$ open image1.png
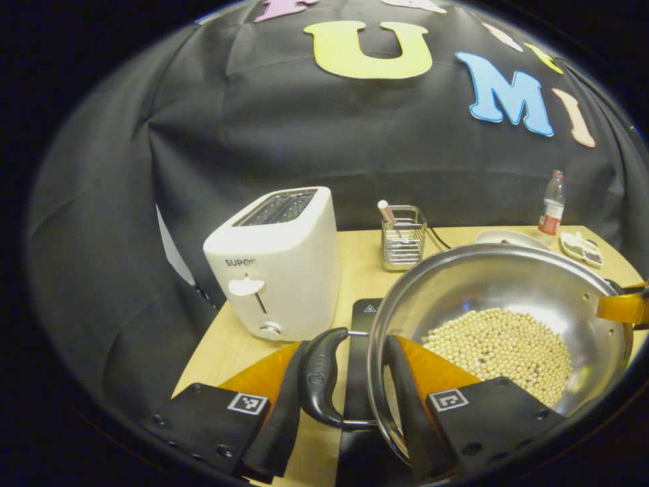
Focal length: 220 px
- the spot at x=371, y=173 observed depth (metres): 0.482
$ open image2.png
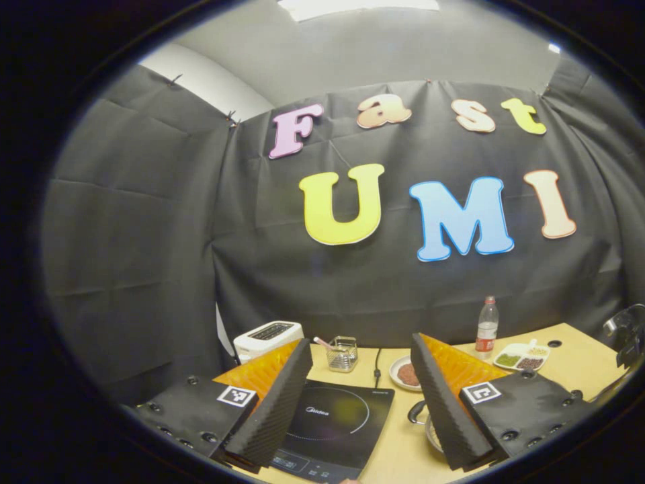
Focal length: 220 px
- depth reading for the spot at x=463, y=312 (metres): 0.572
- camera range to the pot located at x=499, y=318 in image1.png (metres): 0.173
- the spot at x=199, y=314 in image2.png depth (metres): 0.819
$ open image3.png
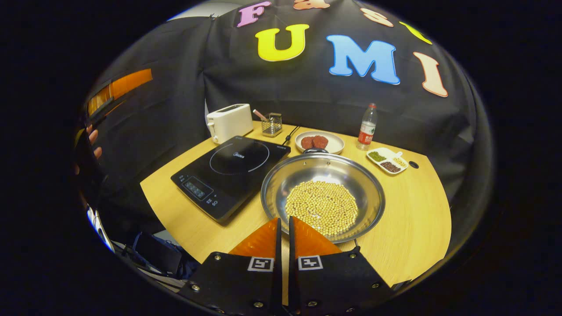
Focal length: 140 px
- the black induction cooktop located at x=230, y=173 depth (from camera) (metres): 0.359
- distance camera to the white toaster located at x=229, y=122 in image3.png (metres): 0.558
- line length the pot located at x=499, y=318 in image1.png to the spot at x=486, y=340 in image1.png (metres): 0.045
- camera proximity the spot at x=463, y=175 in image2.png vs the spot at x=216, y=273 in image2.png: spot at x=463, y=175 in image2.png
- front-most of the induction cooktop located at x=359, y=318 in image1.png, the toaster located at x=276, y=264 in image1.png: toaster
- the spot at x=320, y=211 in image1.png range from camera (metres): 0.266
